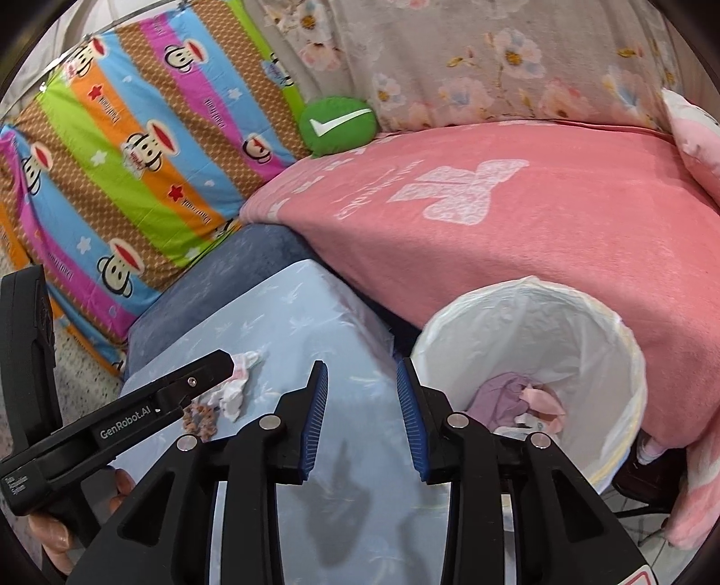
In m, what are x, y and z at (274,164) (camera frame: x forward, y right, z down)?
(1.050, -0.375, -0.596)

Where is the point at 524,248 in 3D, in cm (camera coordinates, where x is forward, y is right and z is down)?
(29.0, 19.6, -6.6)

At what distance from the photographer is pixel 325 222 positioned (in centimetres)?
59.2

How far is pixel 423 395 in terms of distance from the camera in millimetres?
95

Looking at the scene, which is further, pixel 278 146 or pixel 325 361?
pixel 278 146

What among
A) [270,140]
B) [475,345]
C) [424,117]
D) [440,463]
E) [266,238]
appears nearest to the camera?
[440,463]

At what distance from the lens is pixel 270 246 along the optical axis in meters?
0.78

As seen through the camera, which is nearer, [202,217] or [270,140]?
[202,217]

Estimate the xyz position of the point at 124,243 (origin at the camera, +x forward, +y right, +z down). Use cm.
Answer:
(71.1, -84.5, -21.3)

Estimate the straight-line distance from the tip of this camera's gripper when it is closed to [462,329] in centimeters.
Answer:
22.0

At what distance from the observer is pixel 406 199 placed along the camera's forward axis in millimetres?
478

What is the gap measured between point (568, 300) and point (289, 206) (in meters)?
0.72

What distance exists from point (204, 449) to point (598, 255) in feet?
1.22

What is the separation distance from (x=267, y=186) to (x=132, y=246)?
23.38 inches

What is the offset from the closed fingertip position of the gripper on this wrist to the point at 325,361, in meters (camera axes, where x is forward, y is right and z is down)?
(0.213, -0.047, 0.036)

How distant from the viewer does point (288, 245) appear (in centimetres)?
80.8

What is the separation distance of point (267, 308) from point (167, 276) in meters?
0.71

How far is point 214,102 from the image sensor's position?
75.5cm

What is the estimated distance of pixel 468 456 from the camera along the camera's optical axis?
2.53 inches

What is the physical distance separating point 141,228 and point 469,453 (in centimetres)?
110.2

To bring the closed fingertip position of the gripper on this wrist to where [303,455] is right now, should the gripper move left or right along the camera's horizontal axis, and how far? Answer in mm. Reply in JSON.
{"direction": "left", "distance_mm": 18}

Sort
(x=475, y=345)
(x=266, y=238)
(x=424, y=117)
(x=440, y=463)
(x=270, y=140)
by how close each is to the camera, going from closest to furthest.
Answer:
(x=440, y=463), (x=475, y=345), (x=266, y=238), (x=424, y=117), (x=270, y=140)

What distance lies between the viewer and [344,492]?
8.34 inches

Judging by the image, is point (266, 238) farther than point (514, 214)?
Yes

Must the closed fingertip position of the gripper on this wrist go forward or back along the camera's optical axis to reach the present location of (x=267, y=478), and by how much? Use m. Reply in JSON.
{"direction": "back", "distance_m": 0.068}

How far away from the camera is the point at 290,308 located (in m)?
0.46

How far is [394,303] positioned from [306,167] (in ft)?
2.63
